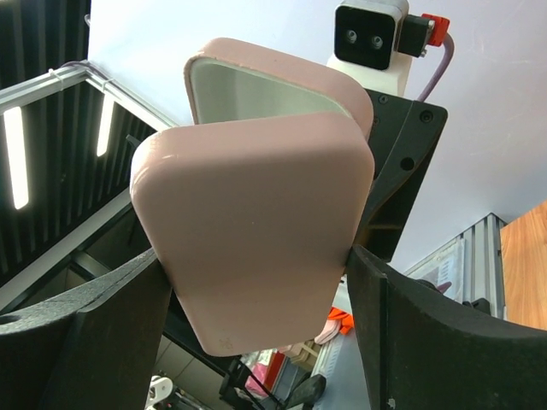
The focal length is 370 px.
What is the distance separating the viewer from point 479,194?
0.680 m

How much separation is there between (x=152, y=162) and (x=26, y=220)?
354.0cm

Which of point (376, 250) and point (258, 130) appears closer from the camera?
point (258, 130)

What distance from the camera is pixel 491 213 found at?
691 millimetres

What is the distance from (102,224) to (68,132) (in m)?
1.215

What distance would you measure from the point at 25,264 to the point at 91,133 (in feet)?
4.613

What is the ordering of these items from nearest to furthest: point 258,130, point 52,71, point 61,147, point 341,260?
point 258,130 → point 341,260 → point 52,71 → point 61,147

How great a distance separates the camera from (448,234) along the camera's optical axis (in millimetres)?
760

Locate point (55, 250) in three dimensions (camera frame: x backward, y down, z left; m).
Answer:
(-3.512, 0.438, 2.089)

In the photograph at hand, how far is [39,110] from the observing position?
2447 mm

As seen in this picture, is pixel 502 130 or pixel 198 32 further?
pixel 198 32

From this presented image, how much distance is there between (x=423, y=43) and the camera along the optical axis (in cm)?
23.3

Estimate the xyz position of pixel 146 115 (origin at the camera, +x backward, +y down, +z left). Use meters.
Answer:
(-0.859, -0.209, 0.297)

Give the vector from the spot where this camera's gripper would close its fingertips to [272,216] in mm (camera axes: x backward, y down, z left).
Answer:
(36, -15, -4)

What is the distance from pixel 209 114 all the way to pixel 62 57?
2.603 metres

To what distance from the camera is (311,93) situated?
123 millimetres

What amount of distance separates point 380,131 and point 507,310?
16.89 inches

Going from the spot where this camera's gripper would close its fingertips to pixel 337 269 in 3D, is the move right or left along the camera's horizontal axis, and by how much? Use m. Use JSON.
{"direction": "right", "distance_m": 0.029}

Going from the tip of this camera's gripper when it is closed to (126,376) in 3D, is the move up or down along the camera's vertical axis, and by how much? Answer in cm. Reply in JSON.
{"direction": "down", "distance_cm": 2.7}

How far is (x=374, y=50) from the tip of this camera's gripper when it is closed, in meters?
0.168

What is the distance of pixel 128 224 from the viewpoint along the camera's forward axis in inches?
158.71

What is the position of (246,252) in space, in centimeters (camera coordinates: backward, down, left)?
(-12.3, 1.6, 0.9)

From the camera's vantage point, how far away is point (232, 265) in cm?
12.7

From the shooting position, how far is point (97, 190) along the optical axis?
361.3cm

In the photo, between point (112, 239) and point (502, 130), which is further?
point (112, 239)

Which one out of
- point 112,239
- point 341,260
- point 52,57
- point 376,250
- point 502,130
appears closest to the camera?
point 341,260

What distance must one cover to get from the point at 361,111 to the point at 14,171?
2.985 meters
